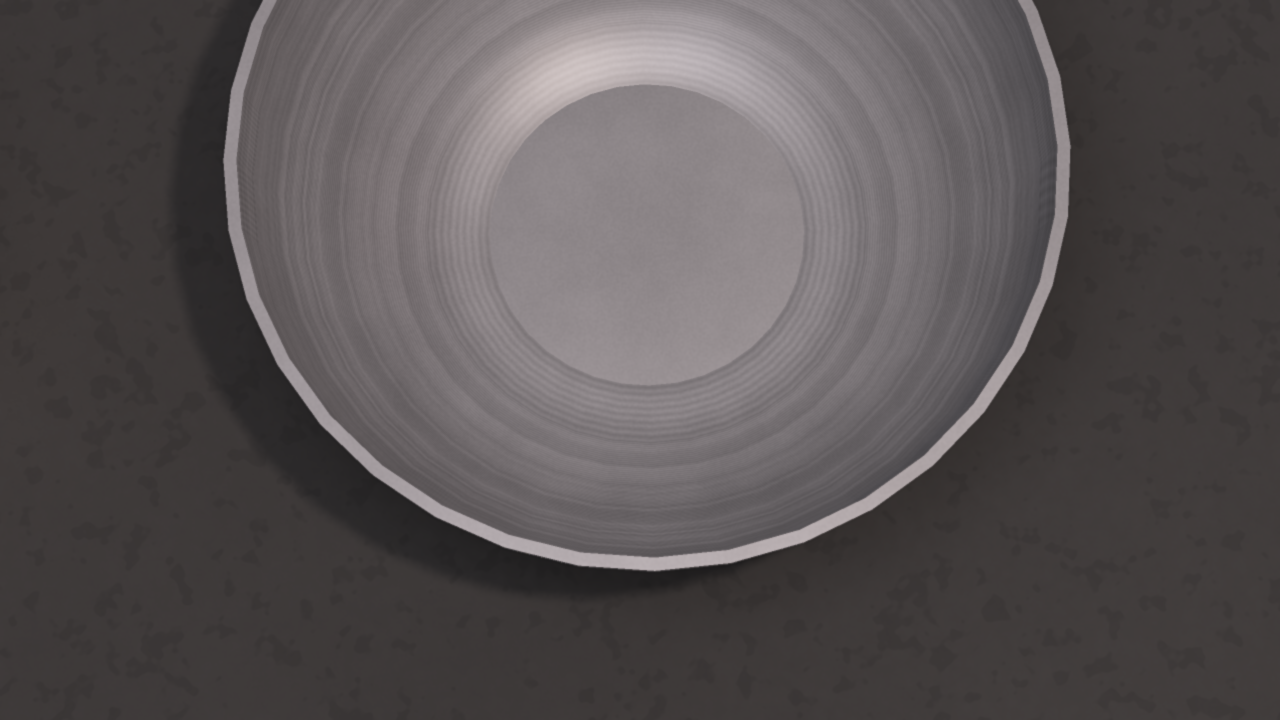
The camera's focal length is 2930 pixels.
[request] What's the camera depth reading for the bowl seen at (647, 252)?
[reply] I'd say 746 millimeters.
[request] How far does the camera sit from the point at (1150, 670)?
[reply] The depth is 723 millimeters.
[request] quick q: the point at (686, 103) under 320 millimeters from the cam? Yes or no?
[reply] no
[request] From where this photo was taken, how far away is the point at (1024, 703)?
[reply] Close to 721 millimeters.
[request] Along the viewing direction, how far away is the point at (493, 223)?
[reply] Somewhere near 748 millimeters.
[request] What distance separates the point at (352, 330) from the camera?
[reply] 717 millimeters, roughly.
